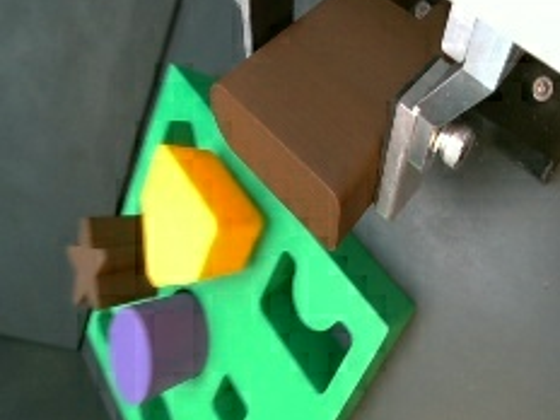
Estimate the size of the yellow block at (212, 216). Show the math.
Actual size: about 7.4 cm
Edge pixels: (143, 216), (259, 216)
Apparent size = 259 - 143 = 116 px
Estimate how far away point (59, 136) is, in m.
0.390
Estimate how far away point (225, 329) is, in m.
0.272
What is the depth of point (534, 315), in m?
0.209
